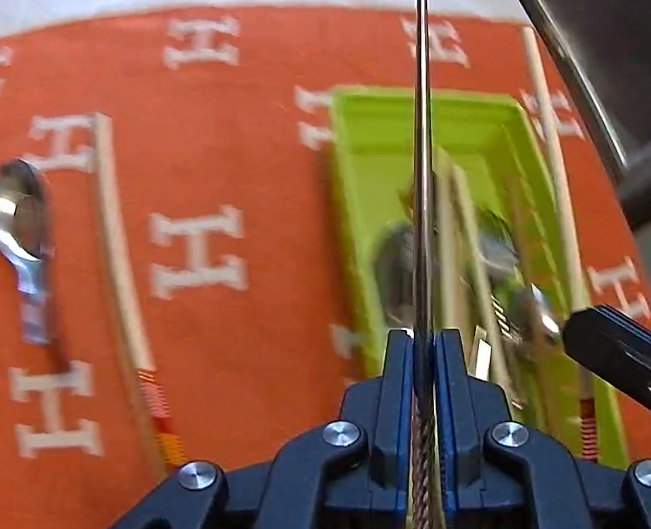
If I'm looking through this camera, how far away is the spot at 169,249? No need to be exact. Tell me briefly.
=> From where the picture was taken, the spot at 169,249 is about 23 centimeters away.
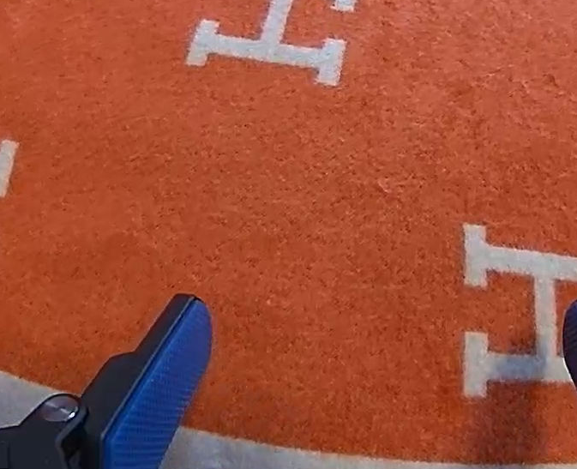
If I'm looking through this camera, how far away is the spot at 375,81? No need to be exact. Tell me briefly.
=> From where the picture was taken, the spot at 375,81 is about 14 centimeters away.
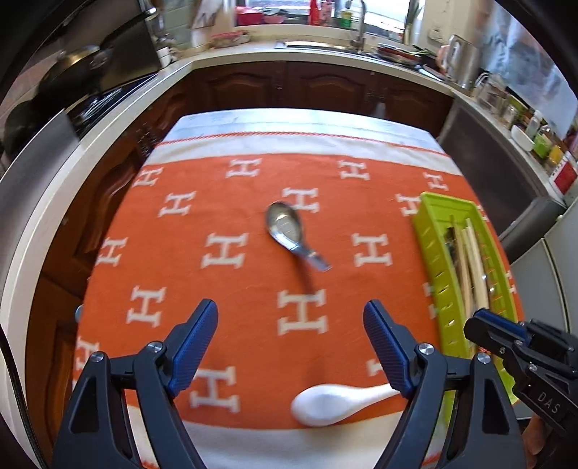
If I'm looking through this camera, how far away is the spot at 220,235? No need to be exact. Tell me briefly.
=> From where the picture was taken, the spot at 220,235 is about 26 centimeters away.
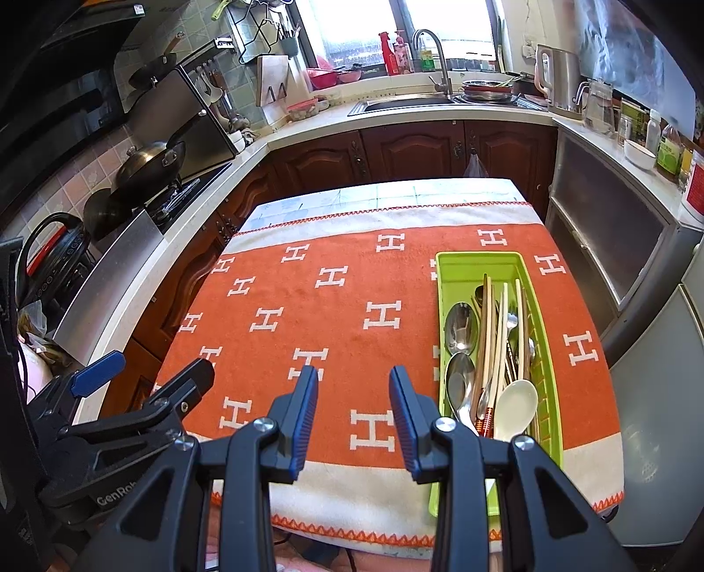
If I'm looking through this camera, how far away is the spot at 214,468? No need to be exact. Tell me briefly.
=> From where the picture was taken, the spot at 214,468 is about 6 centimeters away.
